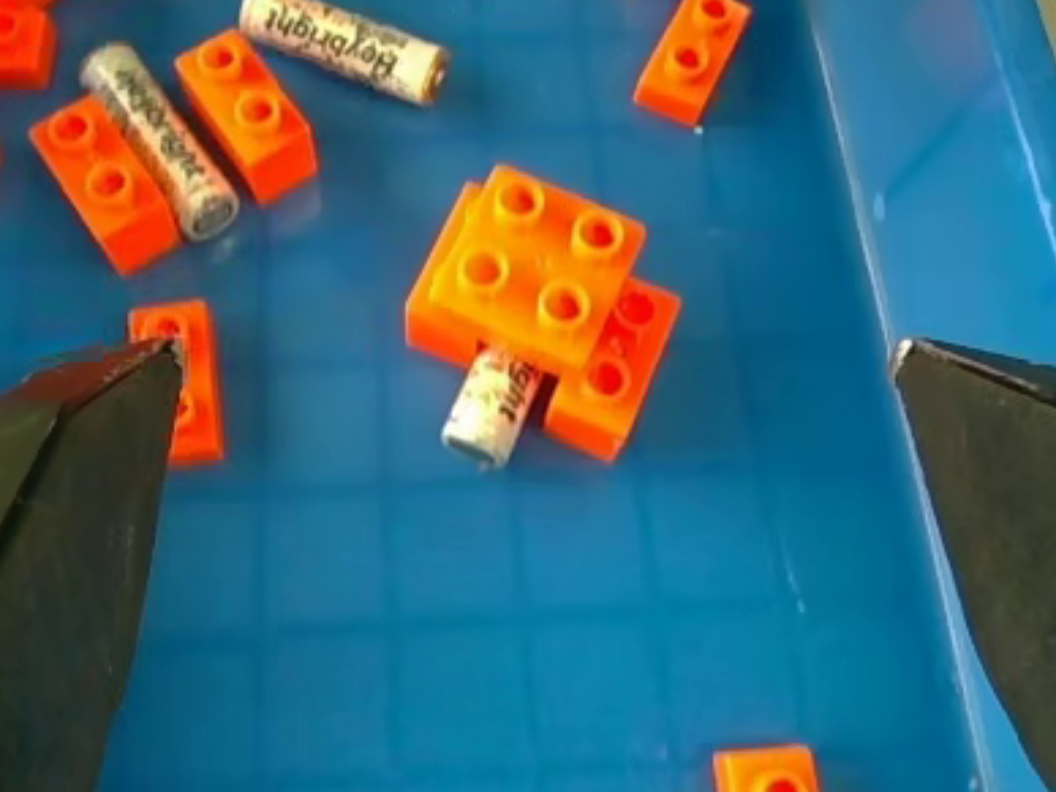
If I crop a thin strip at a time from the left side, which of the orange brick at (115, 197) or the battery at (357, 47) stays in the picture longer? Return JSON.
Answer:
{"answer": "the battery"}
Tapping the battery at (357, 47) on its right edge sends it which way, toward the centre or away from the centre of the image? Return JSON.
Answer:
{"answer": "away from the centre"}
